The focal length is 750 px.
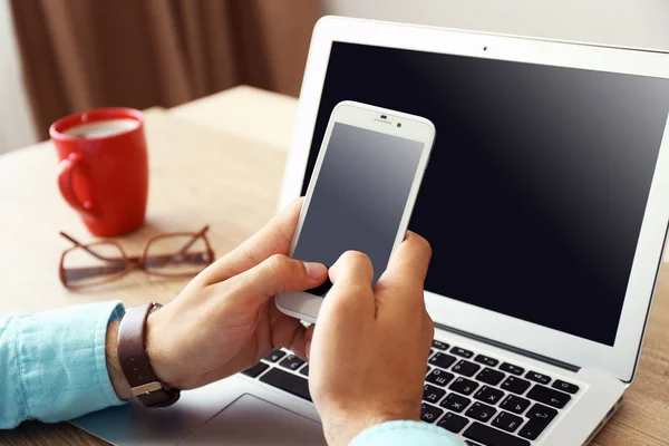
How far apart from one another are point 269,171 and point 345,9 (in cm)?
141

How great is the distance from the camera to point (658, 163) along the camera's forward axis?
0.64 metres

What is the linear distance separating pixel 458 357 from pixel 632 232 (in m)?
0.19

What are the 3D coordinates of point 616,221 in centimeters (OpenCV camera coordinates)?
(25, 0, 65)

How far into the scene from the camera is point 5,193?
1.10 metres

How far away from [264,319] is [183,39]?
196cm

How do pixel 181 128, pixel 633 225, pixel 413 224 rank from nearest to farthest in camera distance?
1. pixel 633 225
2. pixel 413 224
3. pixel 181 128

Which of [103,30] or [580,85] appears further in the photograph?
[103,30]

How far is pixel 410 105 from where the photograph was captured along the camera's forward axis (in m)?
0.77

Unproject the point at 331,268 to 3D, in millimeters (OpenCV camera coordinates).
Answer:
(-2, 36, 589)

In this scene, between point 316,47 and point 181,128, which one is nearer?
point 316,47

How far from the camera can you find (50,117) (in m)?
2.16

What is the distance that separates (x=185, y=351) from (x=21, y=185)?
2.06ft

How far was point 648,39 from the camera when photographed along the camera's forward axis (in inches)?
69.7

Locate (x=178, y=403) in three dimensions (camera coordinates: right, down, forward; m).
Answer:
(-0.14, 0.16, 0.66)

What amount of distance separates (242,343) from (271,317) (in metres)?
0.05

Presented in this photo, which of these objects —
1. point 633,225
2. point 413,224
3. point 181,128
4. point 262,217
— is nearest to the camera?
point 633,225

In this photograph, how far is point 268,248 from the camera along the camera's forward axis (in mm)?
647

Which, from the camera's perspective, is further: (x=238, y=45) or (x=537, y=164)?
(x=238, y=45)

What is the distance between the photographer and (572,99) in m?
0.68

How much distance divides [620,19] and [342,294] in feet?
5.09

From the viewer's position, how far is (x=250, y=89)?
59.0 inches

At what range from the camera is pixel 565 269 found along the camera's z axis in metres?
0.67
